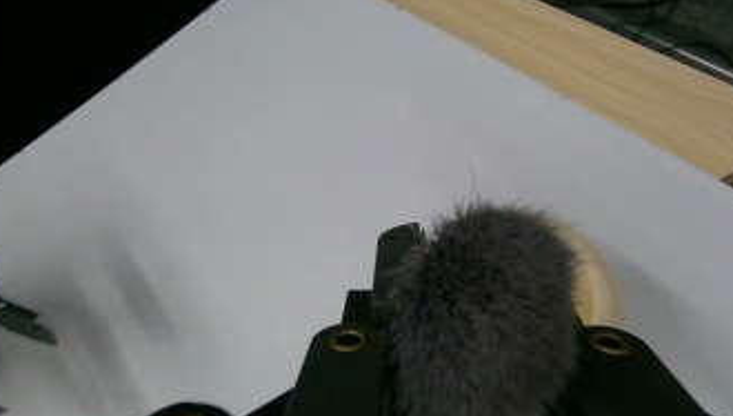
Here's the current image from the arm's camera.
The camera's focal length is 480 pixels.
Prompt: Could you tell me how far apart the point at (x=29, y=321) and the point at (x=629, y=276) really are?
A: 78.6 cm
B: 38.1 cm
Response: B

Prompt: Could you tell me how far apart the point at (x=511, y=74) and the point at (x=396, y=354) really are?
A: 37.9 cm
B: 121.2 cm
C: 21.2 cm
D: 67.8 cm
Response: A

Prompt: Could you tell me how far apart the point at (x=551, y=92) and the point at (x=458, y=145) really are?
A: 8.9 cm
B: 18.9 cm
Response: A

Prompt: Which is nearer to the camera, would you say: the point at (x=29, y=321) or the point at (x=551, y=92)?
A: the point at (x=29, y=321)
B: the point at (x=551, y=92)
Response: A

